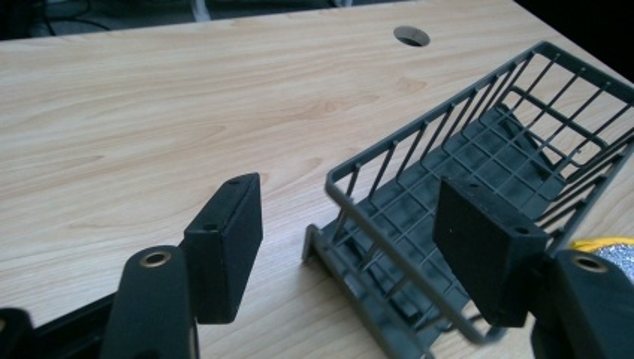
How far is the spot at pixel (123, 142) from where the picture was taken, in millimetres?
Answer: 267 millimetres
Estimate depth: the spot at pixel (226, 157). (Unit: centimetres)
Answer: 27.3 centimetres
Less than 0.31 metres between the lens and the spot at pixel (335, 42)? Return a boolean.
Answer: False
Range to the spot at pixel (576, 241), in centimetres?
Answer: 25.7 centimetres
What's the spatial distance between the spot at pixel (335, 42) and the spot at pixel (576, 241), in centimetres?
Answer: 31.6 centimetres
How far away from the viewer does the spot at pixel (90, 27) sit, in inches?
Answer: 52.7 inches
